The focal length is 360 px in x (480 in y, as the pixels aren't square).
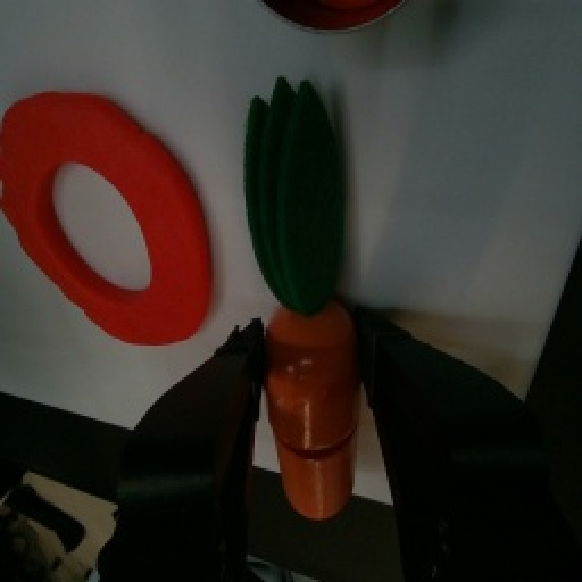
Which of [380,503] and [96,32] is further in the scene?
[380,503]

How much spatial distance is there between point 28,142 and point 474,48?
16.8 centimetres

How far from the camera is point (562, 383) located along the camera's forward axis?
0.401ft

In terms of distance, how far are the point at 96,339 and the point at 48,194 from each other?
0.230 ft

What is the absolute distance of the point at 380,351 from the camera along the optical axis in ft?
0.364

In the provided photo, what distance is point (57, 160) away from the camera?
148 mm

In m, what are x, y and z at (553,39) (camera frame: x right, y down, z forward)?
(0.063, -0.045, 0.086)

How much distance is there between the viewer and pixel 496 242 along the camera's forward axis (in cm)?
11.0

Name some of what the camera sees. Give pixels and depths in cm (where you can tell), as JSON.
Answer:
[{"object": "flat red ring", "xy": [101, 217]}, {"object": "white mat", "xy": [453, 160], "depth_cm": 10.4}, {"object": "carrot", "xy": [312, 421], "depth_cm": 12.5}]

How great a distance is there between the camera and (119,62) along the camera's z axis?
12.6 centimetres

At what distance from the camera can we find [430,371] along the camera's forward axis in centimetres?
9.3

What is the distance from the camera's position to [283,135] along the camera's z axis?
102 millimetres

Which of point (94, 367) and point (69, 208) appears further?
point (94, 367)

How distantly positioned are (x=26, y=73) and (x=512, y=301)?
0.193 m

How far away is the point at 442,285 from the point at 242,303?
3.19 inches

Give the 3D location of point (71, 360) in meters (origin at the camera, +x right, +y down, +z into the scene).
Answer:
(-0.141, 0.034, 0.225)

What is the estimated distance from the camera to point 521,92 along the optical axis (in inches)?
3.62

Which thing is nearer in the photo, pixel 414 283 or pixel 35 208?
pixel 414 283
